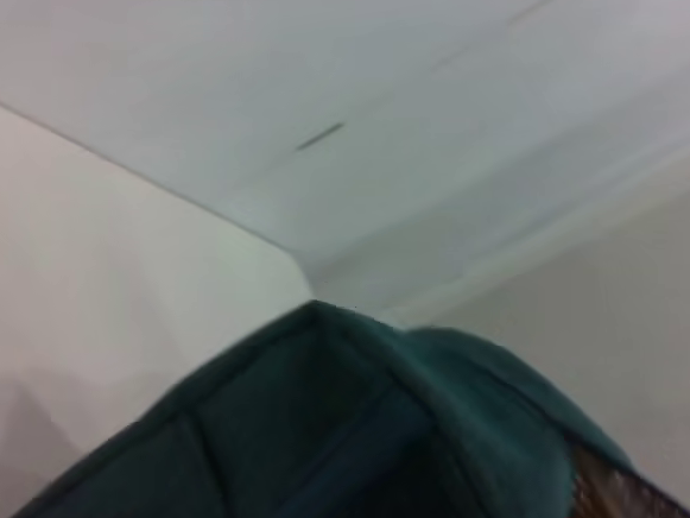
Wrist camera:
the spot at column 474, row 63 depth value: 0.581 metres
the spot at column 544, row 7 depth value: 0.546 metres
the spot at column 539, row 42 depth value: 0.593 metres
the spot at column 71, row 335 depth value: 0.358 metres
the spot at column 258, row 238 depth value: 0.735 metres
